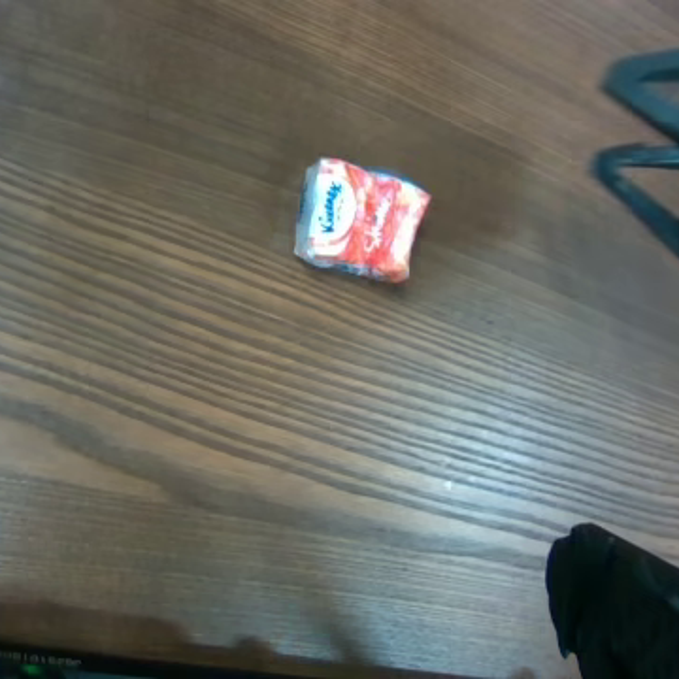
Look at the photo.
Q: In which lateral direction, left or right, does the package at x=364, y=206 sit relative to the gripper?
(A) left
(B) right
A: (B)
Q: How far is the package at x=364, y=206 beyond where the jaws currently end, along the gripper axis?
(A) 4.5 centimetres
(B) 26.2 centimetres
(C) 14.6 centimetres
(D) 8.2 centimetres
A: (B)
